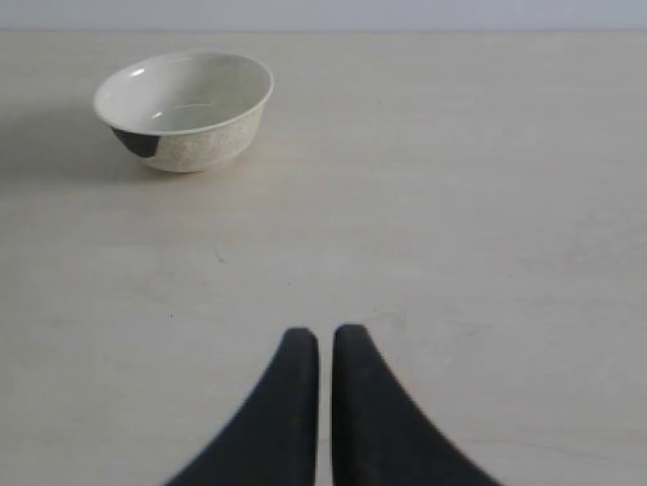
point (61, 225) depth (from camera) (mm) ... 424
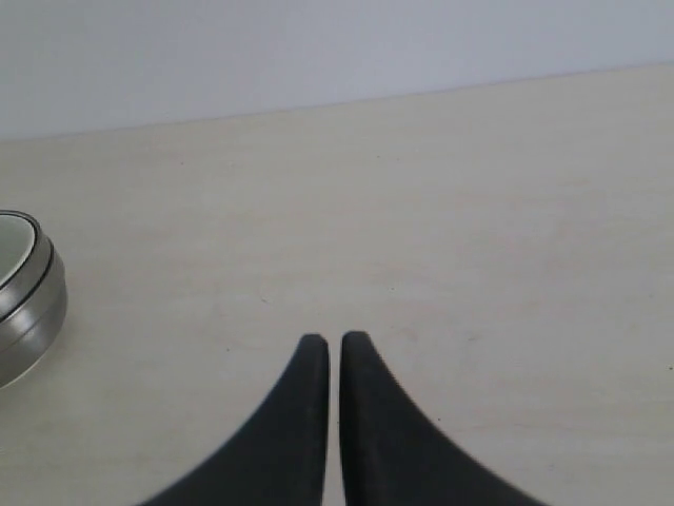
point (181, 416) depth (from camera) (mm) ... 318
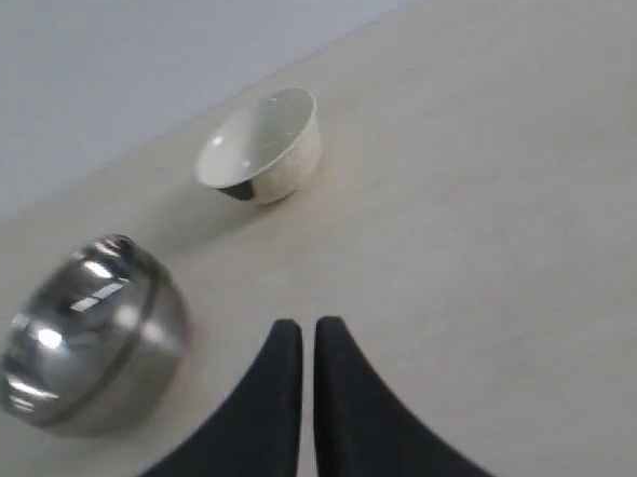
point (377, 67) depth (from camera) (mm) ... 546
